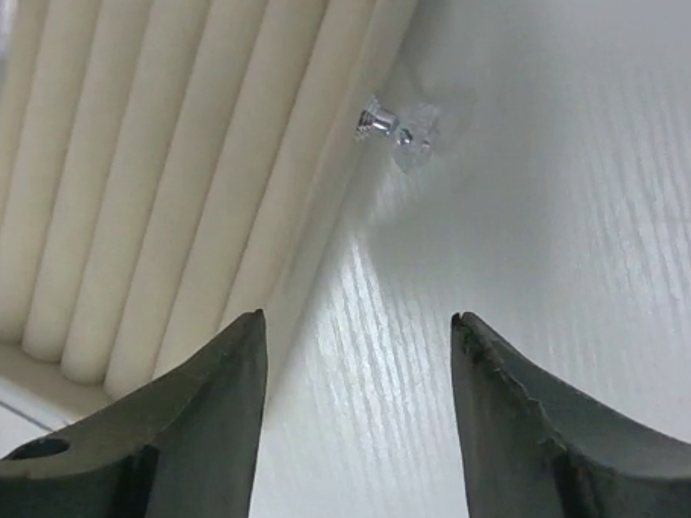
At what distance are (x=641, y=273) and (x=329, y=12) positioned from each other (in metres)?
0.108

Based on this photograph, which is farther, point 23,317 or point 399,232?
point 23,317

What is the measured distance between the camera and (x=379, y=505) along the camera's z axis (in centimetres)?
20.9

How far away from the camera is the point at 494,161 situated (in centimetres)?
17.4

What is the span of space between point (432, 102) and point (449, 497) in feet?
0.391

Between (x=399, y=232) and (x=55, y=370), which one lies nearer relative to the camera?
(x=399, y=232)

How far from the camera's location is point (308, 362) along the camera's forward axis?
20.2 centimetres

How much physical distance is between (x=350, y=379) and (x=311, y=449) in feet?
0.096

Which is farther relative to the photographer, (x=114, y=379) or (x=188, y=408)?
(x=114, y=379)

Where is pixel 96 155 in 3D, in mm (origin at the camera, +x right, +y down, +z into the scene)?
(-76, -32, 201)

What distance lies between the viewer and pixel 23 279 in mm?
214

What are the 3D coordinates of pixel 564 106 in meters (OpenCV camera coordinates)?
(0.056, -0.039, 0.166)

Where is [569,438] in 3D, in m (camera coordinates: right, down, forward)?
(0.027, 0.021, 0.077)

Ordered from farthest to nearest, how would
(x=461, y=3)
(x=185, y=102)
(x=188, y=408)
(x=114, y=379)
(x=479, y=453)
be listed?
(x=114, y=379), (x=185, y=102), (x=461, y=3), (x=479, y=453), (x=188, y=408)

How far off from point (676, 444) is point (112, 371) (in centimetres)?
17.6

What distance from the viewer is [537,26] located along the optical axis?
0.535 feet

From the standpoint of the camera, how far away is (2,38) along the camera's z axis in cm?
19.9

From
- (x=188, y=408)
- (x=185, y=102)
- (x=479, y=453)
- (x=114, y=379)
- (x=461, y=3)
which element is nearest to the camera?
(x=188, y=408)

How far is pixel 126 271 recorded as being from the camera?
20.5 cm

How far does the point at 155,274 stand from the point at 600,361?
133 mm

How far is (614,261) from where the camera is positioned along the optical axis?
0.172 m

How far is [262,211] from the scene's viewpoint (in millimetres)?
189
